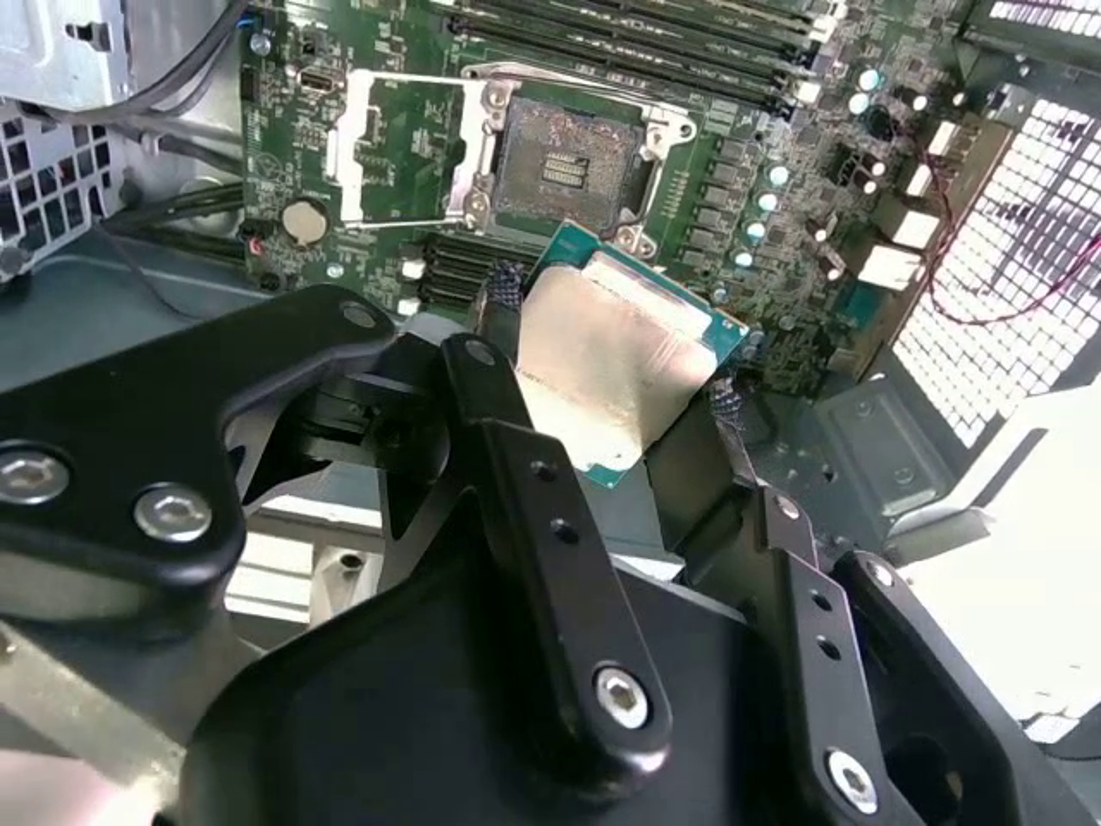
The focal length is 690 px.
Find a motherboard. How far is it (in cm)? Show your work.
Pixel: (725, 138)
Endpoints: (246, 197), (881, 197)
Apparent span = 881 − 246 = 635 px
Real span ≈ 29.2 cm
Depth = focal length × real span / apparent span = 690 × 29.2 / 635 = 31.7 cm
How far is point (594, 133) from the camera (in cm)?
29.4
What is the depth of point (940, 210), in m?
0.288
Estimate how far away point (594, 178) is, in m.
0.306
